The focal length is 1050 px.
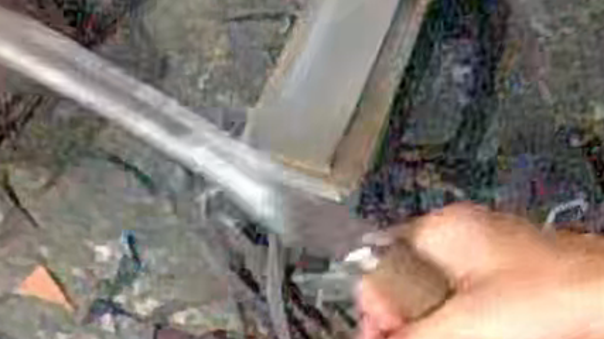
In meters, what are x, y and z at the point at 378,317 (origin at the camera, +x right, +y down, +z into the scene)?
(0.034, 0.066, 0.467)

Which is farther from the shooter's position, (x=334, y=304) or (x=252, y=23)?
(x=252, y=23)

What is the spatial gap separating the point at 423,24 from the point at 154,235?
23.9 centimetres

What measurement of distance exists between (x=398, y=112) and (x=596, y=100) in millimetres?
133

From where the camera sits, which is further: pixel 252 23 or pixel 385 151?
pixel 252 23

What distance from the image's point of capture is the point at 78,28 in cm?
79.9

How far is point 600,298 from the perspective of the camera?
41.4 centimetres

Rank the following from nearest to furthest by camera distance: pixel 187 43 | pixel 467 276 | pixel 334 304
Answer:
pixel 467 276, pixel 334 304, pixel 187 43

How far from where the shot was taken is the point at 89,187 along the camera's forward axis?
74.6 cm

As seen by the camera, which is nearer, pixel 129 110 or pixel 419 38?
pixel 129 110

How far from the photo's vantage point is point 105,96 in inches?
17.33

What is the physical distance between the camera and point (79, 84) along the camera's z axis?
439 millimetres

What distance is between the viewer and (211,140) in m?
0.45

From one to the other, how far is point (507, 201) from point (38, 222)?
12.92 inches

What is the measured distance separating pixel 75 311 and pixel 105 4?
0.785ft

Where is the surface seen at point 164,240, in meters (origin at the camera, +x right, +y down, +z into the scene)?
(-0.095, 0.049, 0.723)

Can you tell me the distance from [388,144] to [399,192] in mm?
36

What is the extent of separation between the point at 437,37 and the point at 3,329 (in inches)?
14.31

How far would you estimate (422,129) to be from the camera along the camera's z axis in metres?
0.71

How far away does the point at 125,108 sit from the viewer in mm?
442

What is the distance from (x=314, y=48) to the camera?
739 millimetres

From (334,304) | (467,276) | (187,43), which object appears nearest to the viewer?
(467,276)

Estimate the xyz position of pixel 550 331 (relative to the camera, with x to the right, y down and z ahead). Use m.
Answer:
(0.099, 0.065, 0.422)
